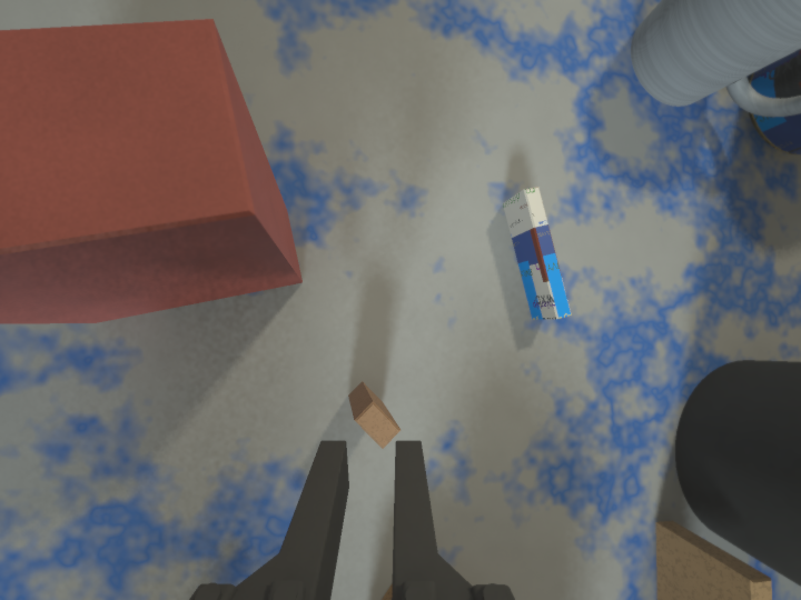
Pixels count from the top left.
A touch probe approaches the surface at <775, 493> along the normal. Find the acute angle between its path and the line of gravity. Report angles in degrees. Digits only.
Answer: 88
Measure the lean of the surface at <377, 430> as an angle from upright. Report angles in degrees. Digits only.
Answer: 89
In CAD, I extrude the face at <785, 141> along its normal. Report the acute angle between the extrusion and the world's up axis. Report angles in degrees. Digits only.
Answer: 90
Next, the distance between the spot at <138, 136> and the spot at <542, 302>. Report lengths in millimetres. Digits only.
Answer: 188
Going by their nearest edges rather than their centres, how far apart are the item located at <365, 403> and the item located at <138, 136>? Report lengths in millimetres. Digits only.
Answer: 61
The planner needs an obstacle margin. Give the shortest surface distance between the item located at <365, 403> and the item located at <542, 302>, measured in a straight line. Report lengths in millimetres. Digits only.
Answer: 100
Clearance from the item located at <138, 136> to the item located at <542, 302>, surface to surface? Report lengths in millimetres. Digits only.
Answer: 122
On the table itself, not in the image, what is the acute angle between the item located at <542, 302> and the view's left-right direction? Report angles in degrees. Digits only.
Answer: 76
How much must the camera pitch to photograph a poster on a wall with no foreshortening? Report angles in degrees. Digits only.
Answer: 79
